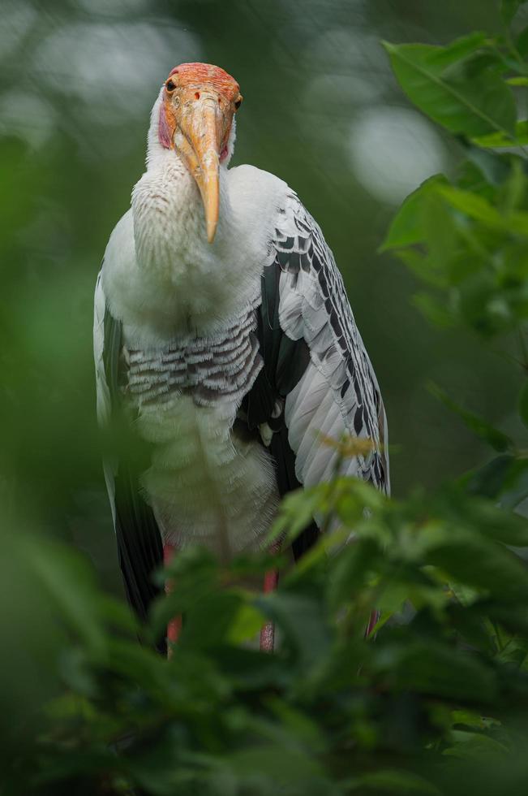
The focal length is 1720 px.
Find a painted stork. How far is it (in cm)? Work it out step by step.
Location: (220, 343)
Endpoints: (212, 67), (228, 555)
Size in the image = √((228 - 212)² + (555 - 67)²) = 488 px
True size ≈ 61.4 cm
Depth = focal length · true size / size in the image = 1720 · 61.4 / 488 = 216.4 cm
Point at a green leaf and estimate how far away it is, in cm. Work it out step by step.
Location: (453, 87)
Endpoints: (384, 43), (513, 124)
Size in the image = √((513 - 384)² + (124 - 43)²) = 152 px
True size ≈ 12.9 cm
Depth = focal length · true size / size in the image = 1720 · 12.9 / 152 = 146.0 cm
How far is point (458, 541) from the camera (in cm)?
125.8
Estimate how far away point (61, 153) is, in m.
1.150
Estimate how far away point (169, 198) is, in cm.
211.6
